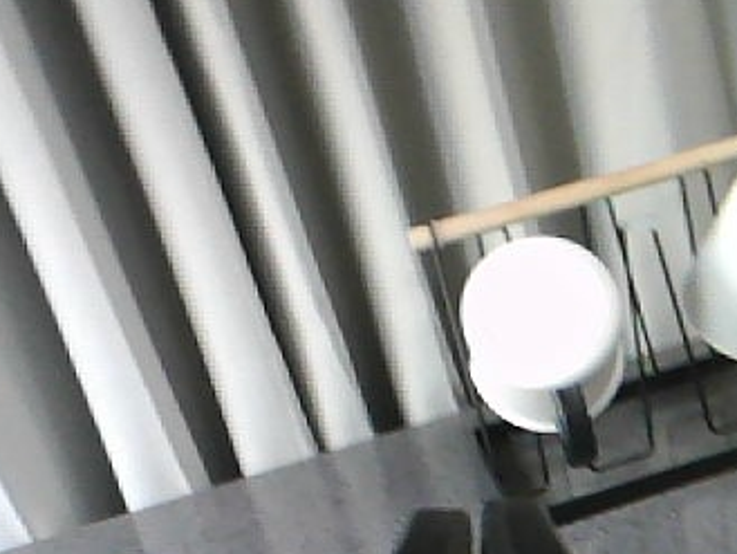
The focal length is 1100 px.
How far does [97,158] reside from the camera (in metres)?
0.786

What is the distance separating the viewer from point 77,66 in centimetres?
77.2

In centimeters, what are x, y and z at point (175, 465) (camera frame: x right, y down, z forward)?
(-13.9, 13.8, 82.6)

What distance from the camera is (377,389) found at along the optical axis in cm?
84.7

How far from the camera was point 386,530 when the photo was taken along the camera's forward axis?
698 millimetres

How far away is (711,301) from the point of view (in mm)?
645

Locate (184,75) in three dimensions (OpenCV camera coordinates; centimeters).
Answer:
(-12.0, -13.3, 75.2)

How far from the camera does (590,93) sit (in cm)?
78.5

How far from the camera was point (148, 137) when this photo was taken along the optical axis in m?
0.753

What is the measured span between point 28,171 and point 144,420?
0.191 meters

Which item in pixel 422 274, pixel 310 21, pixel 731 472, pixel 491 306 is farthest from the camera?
pixel 422 274

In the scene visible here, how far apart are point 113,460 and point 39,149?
9.19 inches

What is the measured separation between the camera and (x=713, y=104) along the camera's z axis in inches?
32.15

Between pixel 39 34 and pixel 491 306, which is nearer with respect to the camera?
pixel 491 306

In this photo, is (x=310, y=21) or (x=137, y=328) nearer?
(x=310, y=21)

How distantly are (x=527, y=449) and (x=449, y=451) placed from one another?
69 mm

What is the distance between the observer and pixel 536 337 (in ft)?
1.924

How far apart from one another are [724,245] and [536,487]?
190mm

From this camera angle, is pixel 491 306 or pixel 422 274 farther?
pixel 422 274

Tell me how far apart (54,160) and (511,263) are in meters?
0.328

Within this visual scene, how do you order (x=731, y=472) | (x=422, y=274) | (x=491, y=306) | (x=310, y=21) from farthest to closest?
(x=422, y=274), (x=310, y=21), (x=731, y=472), (x=491, y=306)

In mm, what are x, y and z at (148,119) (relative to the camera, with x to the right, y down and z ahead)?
(-142, -103, 749)

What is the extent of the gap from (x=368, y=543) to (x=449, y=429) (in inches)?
5.82
